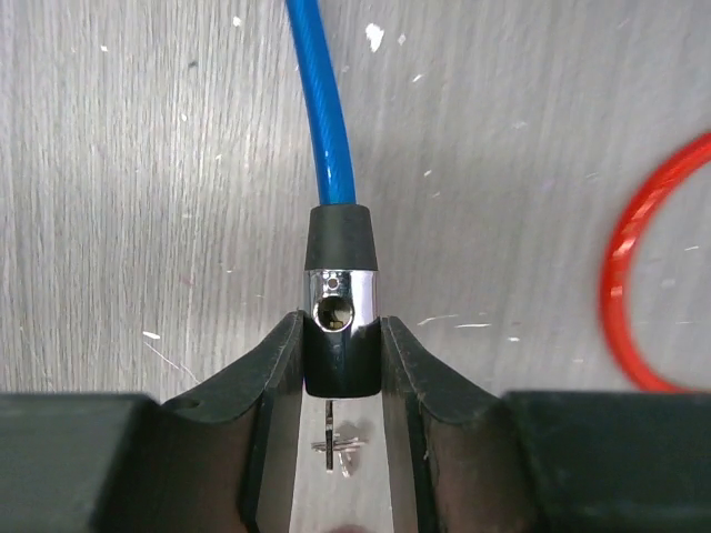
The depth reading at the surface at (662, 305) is 24 centimeters.
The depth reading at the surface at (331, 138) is 14 centimeters.
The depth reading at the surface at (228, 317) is 23 centimeters.
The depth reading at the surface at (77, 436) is 3 centimeters.
